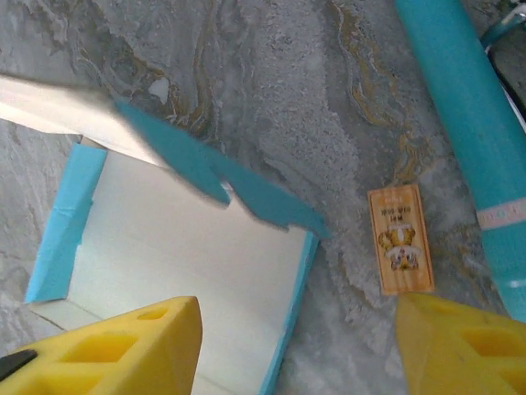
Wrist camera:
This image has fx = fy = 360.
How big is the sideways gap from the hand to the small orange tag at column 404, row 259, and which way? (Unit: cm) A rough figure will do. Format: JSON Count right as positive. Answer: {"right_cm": 6}
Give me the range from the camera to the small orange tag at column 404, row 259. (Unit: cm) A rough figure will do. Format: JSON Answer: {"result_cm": 20}
